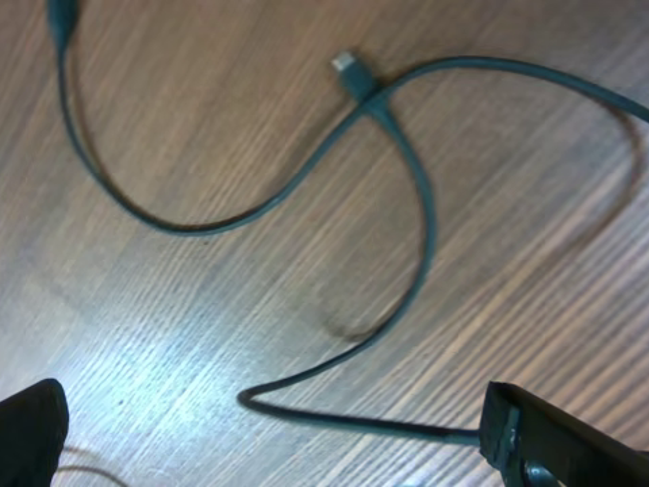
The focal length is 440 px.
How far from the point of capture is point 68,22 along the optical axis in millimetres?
223

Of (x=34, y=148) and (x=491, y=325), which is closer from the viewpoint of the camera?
(x=491, y=325)

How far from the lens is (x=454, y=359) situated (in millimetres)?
224

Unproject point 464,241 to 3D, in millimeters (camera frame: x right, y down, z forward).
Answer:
(65, -1, 213)

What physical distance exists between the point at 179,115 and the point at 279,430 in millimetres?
182

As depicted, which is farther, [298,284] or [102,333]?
[102,333]

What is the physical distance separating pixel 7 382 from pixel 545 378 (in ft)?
1.062

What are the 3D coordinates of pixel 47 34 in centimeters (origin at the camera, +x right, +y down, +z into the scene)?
(-15.4, -11.6, 22.8)

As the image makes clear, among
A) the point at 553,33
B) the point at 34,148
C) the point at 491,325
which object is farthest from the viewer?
the point at 34,148

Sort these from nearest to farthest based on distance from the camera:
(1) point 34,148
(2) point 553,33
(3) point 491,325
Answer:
(2) point 553,33, (3) point 491,325, (1) point 34,148

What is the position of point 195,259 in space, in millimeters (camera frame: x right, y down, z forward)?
(-71, 9, 236)

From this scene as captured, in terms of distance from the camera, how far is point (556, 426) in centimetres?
7.7

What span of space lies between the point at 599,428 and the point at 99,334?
27.1 centimetres

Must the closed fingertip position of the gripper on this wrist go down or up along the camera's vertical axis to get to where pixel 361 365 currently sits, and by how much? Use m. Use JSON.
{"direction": "down", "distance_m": 0.029}

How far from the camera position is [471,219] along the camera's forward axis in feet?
0.692

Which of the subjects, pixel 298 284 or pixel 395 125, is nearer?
pixel 395 125

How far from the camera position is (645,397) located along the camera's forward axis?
21.4cm

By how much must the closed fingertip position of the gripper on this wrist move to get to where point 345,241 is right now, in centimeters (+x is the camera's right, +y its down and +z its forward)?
(2.0, -3.6, 12.7)

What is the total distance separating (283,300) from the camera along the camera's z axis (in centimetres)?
23.2

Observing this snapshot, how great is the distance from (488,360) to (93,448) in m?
0.247

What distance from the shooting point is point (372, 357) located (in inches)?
9.06

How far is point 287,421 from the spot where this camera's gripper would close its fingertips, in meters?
0.164

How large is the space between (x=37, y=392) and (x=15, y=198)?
22.3cm

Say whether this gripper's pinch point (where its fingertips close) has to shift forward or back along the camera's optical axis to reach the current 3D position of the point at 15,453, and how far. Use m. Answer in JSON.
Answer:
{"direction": "back", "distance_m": 0.022}

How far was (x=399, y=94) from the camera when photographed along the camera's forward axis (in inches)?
8.11

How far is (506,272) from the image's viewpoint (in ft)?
0.698

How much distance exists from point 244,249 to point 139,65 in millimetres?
112
